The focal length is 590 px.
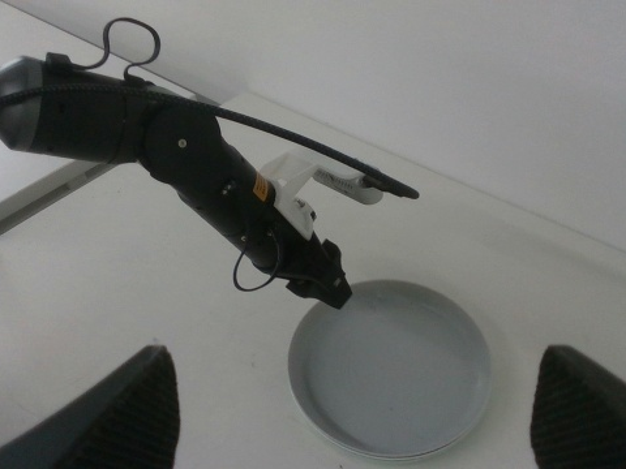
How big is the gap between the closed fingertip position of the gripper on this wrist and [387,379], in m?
0.441

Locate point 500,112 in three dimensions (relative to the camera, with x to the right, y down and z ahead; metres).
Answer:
(0.210, -0.137, 0.663)

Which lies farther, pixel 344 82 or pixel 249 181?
pixel 344 82

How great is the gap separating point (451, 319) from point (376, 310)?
2.98 inches

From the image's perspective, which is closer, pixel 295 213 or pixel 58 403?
pixel 295 213

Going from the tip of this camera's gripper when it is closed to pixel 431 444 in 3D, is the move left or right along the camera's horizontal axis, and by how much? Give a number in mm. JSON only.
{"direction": "right", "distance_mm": 91}

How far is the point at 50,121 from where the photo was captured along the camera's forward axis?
0.334 meters

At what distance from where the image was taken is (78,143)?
1.146 ft

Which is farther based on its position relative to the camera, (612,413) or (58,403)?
(58,403)

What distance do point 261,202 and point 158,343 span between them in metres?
0.235

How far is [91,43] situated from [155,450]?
3.930ft

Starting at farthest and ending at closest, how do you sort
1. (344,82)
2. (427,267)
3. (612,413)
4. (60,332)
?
(344,82) > (427,267) > (60,332) > (612,413)

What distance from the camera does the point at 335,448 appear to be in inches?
19.64

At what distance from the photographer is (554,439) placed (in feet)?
0.356

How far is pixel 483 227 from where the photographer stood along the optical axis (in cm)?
70.1

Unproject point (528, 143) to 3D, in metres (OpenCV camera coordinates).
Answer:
(0.242, -0.102, 0.662)

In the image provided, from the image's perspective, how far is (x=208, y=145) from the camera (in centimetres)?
39.3

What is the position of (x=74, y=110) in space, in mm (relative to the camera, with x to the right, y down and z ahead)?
(-136, -71, 340)

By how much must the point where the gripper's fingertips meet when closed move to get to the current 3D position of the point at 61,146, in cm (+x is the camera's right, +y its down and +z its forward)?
(-15.4, -8.4, 22.7)

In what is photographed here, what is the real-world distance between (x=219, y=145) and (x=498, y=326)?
1.147 feet

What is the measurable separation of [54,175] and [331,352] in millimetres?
480

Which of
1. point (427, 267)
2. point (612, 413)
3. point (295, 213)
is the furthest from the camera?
point (427, 267)

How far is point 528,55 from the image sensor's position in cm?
60.3

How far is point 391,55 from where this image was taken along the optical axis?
0.716m

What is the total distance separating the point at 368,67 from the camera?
749mm

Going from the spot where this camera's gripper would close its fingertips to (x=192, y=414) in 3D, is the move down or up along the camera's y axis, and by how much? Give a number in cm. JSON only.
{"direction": "down", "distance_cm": 12.9}

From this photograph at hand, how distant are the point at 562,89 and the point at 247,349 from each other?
0.412m
